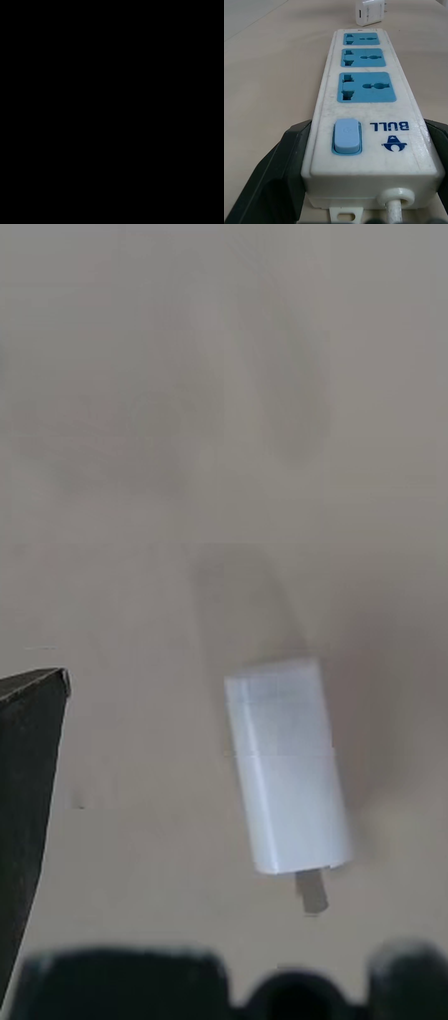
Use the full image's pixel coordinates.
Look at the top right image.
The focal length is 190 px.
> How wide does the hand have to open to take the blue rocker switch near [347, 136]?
About 0.5 in.
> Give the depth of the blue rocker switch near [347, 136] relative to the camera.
About 3.1 in.
